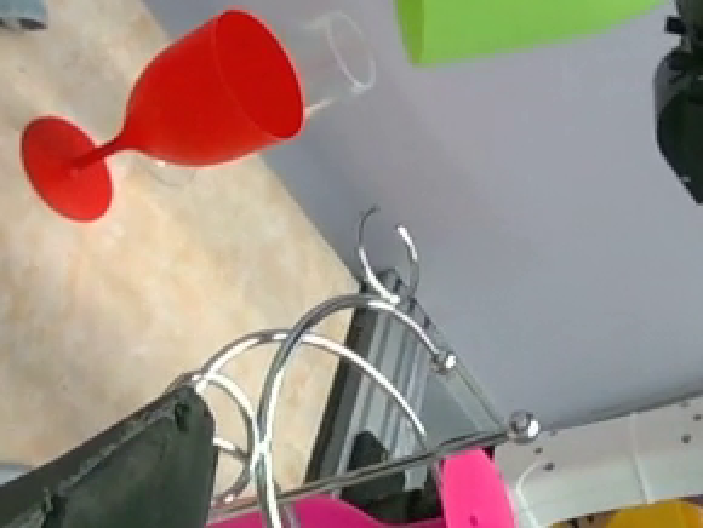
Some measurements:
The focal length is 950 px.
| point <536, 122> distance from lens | 86.2 centimetres |
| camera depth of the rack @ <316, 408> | 81.2 centimetres |
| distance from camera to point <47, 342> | 59.7 centimetres |
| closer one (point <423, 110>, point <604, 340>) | point <423, 110> |
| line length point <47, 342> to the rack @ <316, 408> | 27.5 centimetres |
